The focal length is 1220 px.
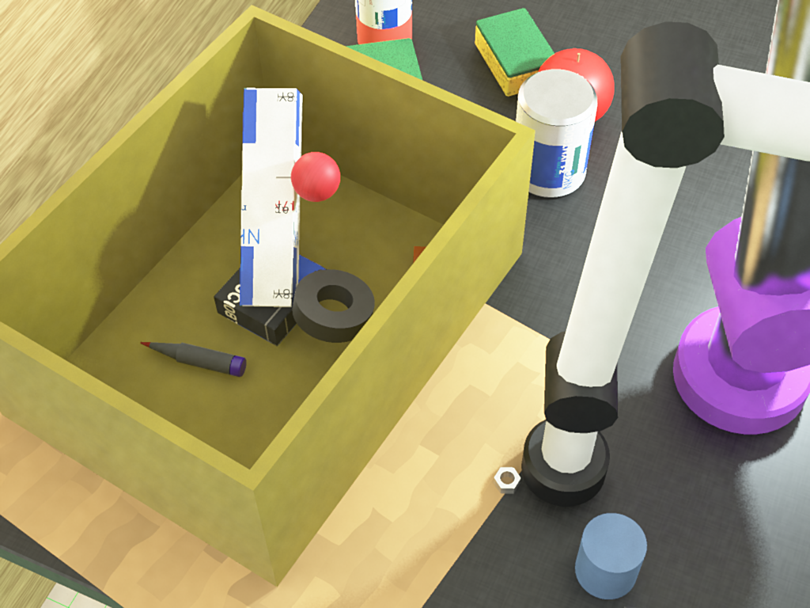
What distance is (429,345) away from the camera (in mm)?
1043

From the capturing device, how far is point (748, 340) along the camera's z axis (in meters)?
0.94

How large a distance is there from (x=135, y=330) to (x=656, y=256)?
496mm

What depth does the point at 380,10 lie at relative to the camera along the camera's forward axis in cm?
127.7

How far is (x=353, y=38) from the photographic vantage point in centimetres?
134.8

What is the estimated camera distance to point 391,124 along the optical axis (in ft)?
3.67

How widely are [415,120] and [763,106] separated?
19.00 inches

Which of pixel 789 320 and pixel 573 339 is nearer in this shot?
pixel 573 339

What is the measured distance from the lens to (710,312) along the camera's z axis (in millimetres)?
1086

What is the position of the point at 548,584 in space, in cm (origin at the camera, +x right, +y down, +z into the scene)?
(11.5, 22.5, 97.6)

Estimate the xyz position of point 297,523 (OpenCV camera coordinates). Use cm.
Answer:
(-8.4, 17.1, 95.0)

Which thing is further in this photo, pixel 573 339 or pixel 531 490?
pixel 531 490

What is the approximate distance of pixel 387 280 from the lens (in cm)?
115.0

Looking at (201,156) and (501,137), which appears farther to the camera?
(201,156)

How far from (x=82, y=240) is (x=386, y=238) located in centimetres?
29.3

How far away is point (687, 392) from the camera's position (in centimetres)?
105.5

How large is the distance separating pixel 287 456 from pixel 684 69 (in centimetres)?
39.6
